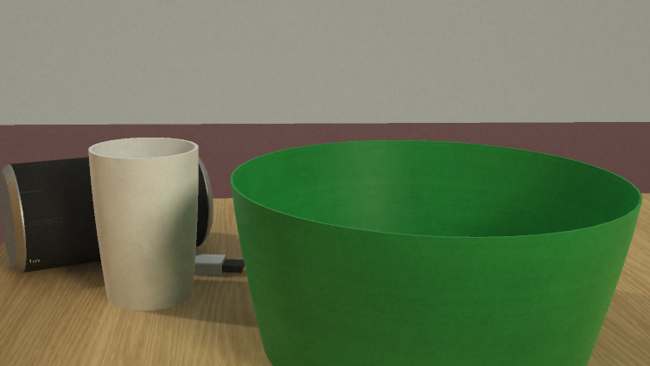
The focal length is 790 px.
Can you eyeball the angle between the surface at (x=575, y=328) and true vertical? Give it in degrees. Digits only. 11
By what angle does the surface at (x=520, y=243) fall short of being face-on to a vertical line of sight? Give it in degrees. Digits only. 84
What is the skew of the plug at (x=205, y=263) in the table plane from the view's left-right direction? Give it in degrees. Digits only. 3
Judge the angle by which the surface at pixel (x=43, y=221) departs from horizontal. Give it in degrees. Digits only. 81
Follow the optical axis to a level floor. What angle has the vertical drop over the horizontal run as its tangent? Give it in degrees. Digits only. 14
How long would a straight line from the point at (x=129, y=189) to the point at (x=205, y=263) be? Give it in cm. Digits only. 9.0
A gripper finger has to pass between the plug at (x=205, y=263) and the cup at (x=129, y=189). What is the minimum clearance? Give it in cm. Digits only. 1.2
